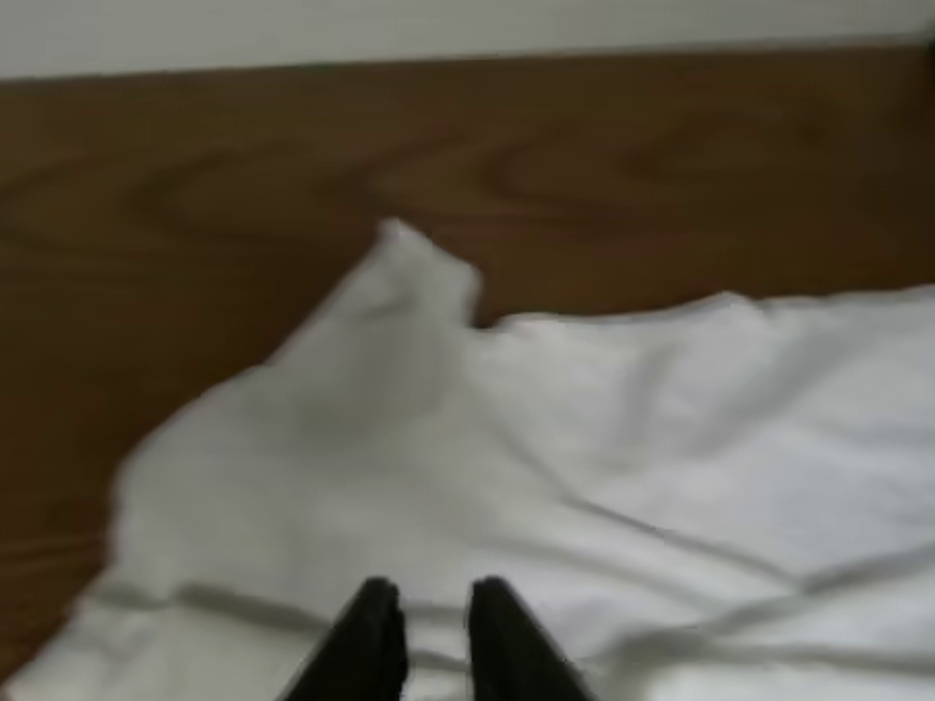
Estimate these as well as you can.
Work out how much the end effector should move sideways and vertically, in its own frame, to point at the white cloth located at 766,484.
17.0 centimeters to the right and 13.1 centimeters down
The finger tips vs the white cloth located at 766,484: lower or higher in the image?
lower
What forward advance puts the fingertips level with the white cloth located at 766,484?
21.4 centimeters
